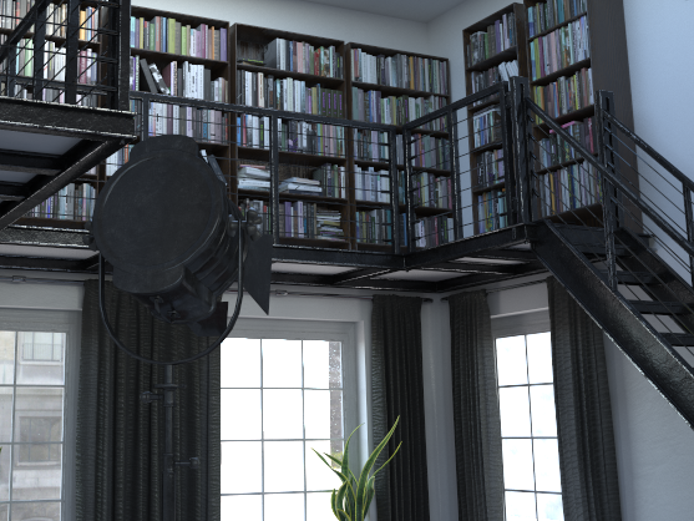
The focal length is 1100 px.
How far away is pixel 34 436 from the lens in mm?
6677

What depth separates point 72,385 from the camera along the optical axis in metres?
6.82

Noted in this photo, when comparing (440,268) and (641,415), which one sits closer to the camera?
(641,415)

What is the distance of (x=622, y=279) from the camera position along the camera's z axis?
5.86 metres

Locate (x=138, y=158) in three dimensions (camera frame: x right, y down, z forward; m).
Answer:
(-0.47, -0.23, 2.44)

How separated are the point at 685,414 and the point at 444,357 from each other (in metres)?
3.11

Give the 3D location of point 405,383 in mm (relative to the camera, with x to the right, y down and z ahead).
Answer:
(399, 846, 7803)

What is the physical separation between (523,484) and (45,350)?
3.26 meters

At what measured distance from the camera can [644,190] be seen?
21.5 ft

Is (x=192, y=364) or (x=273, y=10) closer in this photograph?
(x=192, y=364)

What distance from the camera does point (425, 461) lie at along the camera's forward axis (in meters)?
7.79

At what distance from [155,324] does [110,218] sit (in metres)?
4.58

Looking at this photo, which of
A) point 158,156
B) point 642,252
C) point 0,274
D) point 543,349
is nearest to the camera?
point 158,156

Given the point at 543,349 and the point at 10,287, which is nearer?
the point at 10,287

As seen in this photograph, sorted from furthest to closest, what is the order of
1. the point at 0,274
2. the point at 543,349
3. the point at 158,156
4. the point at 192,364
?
1. the point at 543,349
2. the point at 192,364
3. the point at 0,274
4. the point at 158,156

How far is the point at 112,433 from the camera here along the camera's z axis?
6.71 m

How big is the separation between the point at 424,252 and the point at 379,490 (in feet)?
6.00

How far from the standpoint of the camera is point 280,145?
7.40 meters

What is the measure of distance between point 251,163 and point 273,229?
3.83 ft

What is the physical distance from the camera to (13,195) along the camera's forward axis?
4631 mm

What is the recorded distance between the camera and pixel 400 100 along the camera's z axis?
26.1 ft

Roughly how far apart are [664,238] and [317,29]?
300 centimetres

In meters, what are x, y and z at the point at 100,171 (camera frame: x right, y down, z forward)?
(-1.54, -0.55, 6.78)
